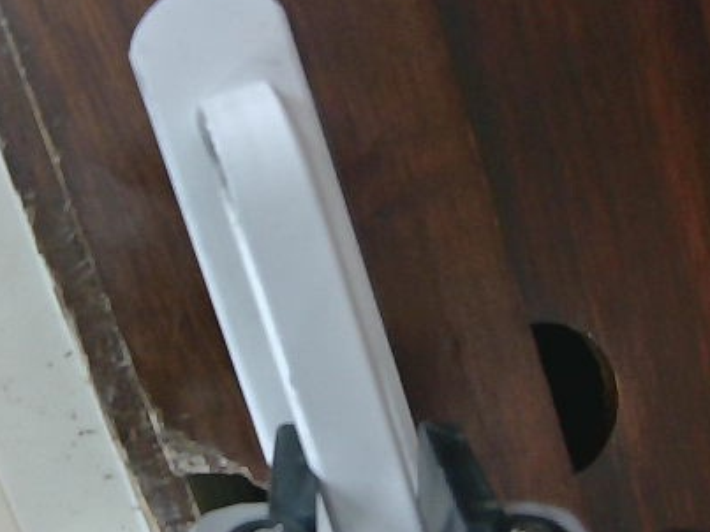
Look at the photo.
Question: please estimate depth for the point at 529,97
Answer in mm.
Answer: approx. 187 millimeters

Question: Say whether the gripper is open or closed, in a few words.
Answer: Partly open, fingers apart

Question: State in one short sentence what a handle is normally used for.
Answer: A handle is normally gripped to pull or push something open or closed.

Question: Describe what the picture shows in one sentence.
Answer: A close-up wrist-camera view shows dark gripper fingertips around a white handle in front of a dark brown wooden surface with a dark hole in it and a chipped edge.

